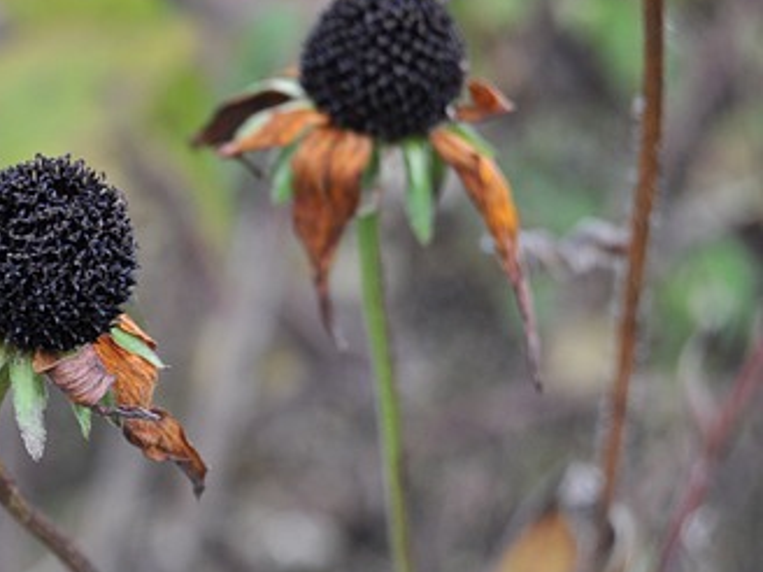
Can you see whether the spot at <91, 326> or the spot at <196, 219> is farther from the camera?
the spot at <196, 219>
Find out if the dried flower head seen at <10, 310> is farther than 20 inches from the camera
no
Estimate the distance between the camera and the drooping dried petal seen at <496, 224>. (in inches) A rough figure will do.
9 inches
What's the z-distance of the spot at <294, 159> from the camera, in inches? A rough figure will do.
9 inches
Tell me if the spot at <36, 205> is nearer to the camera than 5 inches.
no
